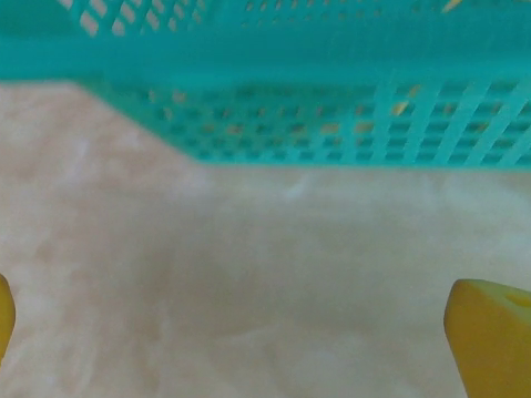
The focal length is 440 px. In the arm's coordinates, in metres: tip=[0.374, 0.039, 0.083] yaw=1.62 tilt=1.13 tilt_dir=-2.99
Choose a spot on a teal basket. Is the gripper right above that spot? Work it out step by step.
Teal basket: at (252, 12)
Spot straight below the gripper: (271, 365)
Offset right in the picture ≈ 0.001 m
Offset up in the picture ≈ 0.179 m
Picture right, in the arm's axes = (cos(yaw), sin(yaw)) = (cos(1.62), sin(1.62)) = (-0.049, 0.999)
Picture up, in the arm's axes = (-sin(yaw), cos(yaw)) = (-0.999, -0.049)
Move = offset right × picture right + offset up × picture up = 0.001 × (-0.049, 0.999) + 0.179 × (-0.999, -0.049) = (-0.179, -0.008) m
New position = tip + move = (0.374, 0.039) + (-0.179, -0.008) = (0.195, 0.031) m
Length of the move = √((-0.179)² + (-0.008)²) = 0.179 m
Lined up (within 0.02 m)? 0.179 ≥ 0.02, so no
